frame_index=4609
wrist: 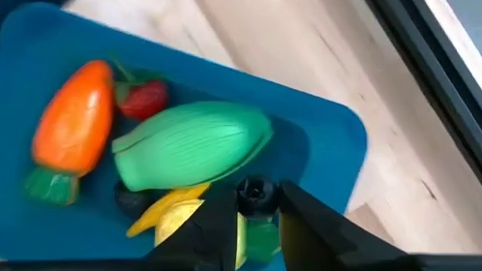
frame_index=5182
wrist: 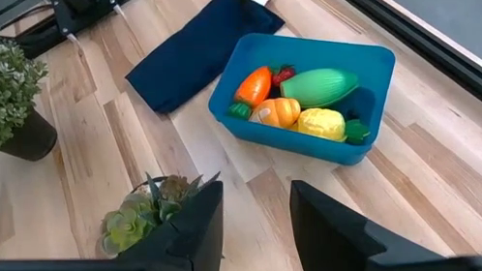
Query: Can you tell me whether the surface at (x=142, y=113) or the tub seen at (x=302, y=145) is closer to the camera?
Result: the tub seen at (x=302, y=145)
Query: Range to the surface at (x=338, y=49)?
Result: 37.1 cm
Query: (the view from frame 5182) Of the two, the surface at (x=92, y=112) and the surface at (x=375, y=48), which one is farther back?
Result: the surface at (x=92, y=112)
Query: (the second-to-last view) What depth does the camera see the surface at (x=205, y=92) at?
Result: 20.7 cm
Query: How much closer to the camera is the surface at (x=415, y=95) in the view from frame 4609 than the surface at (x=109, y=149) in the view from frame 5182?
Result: 24.5 cm
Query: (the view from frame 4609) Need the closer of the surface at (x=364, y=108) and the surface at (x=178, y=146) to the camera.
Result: the surface at (x=178, y=146)
